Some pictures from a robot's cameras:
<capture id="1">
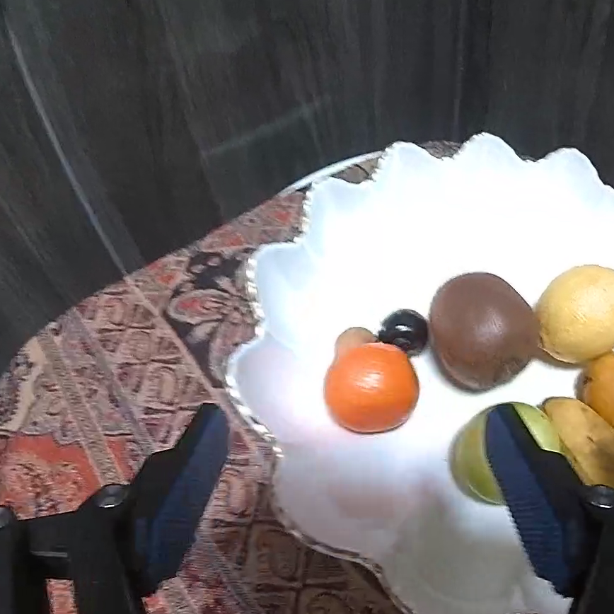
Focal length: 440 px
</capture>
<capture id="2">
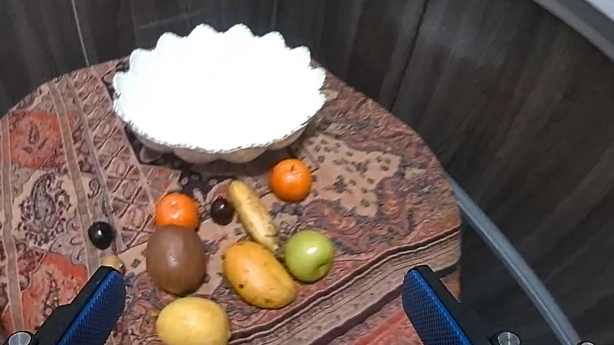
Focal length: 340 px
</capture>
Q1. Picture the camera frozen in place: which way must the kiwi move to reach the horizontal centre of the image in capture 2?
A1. Right.

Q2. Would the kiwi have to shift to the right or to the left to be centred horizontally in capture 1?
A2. Left.

